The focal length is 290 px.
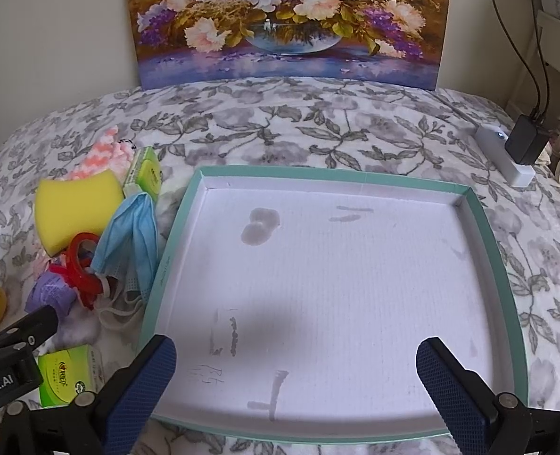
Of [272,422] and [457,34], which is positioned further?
[457,34]

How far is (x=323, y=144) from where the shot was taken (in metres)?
0.35

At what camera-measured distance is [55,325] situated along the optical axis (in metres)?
0.13

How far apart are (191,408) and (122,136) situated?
407 millimetres

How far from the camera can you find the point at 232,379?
0.607 ft

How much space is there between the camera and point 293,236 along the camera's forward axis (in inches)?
10.25

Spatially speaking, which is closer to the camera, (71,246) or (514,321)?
(514,321)

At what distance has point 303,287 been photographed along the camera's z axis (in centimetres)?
22.8

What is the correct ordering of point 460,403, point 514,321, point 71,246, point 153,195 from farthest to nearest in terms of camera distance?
point 153,195 → point 71,246 → point 514,321 → point 460,403

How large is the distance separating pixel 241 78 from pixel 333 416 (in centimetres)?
53.6

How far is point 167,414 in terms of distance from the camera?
0.549 feet

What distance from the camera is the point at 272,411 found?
170 millimetres

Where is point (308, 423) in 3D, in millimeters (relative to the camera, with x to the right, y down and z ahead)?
(18, 132, 163)

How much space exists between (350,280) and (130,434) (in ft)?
0.65

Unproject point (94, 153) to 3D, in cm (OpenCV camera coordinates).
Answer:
(-20.6, -8.6, 26.9)

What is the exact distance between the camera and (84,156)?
379mm

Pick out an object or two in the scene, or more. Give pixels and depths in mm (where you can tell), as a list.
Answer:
- flower painting (289,0)
- teal-rimmed tray (453,258): 239 mm

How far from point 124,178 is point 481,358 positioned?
1.259 ft
